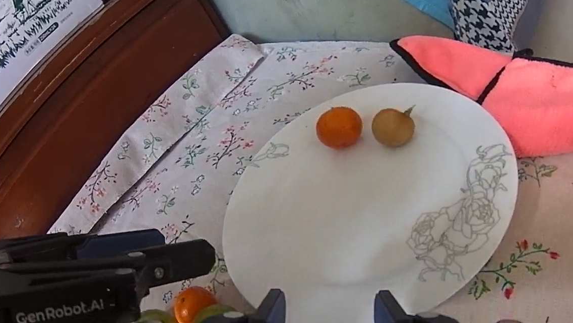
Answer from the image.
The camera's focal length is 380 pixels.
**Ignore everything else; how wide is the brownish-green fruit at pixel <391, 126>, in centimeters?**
Around 3.1cm

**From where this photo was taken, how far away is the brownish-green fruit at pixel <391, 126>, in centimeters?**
Around 25.4cm

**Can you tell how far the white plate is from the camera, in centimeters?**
Around 24.5cm

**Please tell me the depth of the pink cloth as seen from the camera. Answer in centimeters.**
Around 19.8cm

